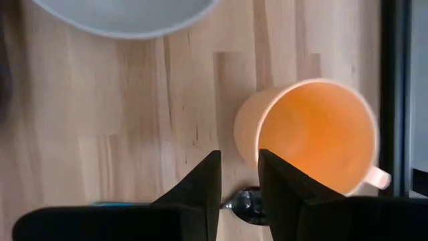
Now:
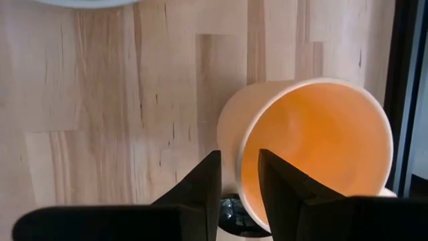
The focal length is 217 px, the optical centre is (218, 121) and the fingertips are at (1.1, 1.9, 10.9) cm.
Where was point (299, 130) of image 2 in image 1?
[304, 129]
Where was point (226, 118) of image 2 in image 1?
[241, 120]
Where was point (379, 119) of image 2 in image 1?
[365, 112]
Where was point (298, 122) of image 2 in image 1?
[300, 120]
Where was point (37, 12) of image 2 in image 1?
[91, 44]
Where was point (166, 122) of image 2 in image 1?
[191, 126]
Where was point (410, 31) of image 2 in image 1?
[393, 40]
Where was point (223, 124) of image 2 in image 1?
[238, 125]
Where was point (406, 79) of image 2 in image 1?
[393, 81]
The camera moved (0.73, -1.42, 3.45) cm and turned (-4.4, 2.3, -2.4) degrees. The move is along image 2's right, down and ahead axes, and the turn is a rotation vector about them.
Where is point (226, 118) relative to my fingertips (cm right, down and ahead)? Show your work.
In image 1: (241, 120)
Lens distortion: small
With the camera's turn undone = (241, 120) rotated by (4.4, -2.3, 2.4) degrees = (233, 104)
Parallax in y = 104 - 118 = -14 px
Pixels from centre = 104 - 121 = -17 px
Depth = (focal length * move down - pixels from centre * move ahead) / parallax = (217 * (-1.42) - (-17) * 3.45) / (-14) = (-308.14 - (-58.65)) / (-14) = -249.49 / (-14) = 17.8 cm
Right of the camera = (x - centre x) * depth / focal length = (226 - 218) * 17.8 / 217 = 0.7 cm
Down from the camera = (y - centre y) * depth / focal length = (118 - 121) * 17.8 / 217 = -0.2 cm
Offset = (right, down, depth) - fingertips = (0.7, -0.2, 17.8) - (1.1, 1.9, 10.9) = (-0.4, -2.1, 6.9) cm
Would the fingertips close on that exact spot? no
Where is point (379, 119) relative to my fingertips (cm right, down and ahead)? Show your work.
In image 1: (365, 112)
Lens distortion: small
With the camera's turn undone = (365, 112) rotated by (4.4, -2.3, 2.4) degrees = (354, 102)
Parallax in x = 354 - 379 = -25 px
Pixels from centre = 354 - 218 = 136 px
Depth = (focal length * move right - pixels from centre * move ahead) / parallax = (217 * 0.73 - 136 * 3.45) / (-25) = (158.41 - 469.2) / (-25) = -310.79 / (-25) = 12.4 cm
Right of the camera = (x - centre x) * depth / focal length = (379 - 218) * 12.4 / 217 = 9.2 cm
Down from the camera = (y - centre y) * depth / focal length = (119 - 121) * 12.4 / 217 = -0.1 cm
Offset = (right, down, depth) - fingertips = (9.2, -0.1, 12.4) - (1.1, 1.9, 10.9) = (8.1, -2.0, 1.5) cm
Would the fingertips close on that exact spot? no
